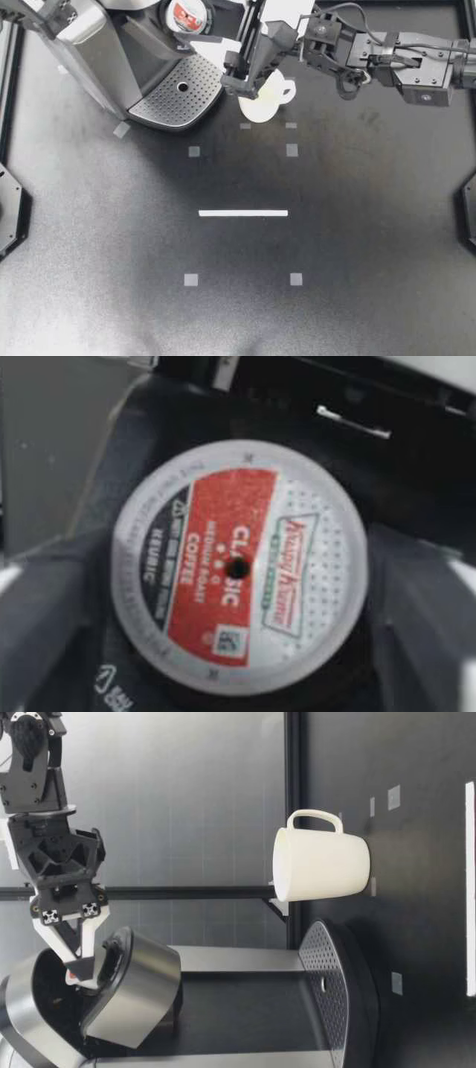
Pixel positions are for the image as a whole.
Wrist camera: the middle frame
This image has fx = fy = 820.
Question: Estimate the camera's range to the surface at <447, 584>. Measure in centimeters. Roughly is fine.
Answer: Around 9 cm.

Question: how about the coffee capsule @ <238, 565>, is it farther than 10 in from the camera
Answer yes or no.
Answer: No.

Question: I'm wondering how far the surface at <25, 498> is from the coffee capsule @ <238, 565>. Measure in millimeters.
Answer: Best guess: 177 mm.

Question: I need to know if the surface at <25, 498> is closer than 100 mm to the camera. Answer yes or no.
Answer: No.

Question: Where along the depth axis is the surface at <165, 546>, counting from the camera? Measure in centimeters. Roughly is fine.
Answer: 13 cm, roughly.

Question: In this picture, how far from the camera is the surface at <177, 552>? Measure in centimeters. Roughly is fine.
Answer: The camera is 13 cm from the surface at <177, 552>.

